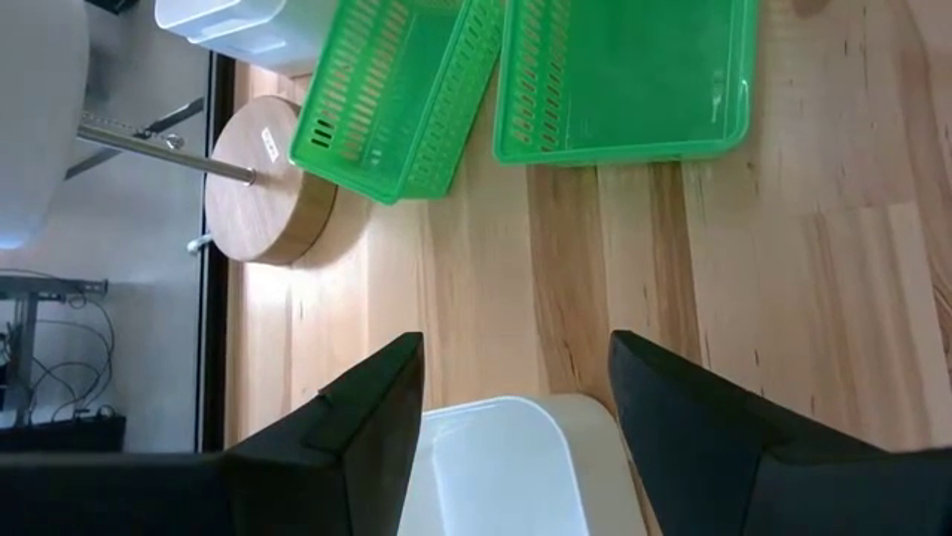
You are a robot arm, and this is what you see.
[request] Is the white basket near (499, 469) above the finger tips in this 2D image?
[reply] No
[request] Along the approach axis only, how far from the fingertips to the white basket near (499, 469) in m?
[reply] 0.135 meters
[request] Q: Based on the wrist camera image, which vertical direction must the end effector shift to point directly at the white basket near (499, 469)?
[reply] Down
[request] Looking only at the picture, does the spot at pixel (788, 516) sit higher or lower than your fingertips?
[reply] Lower
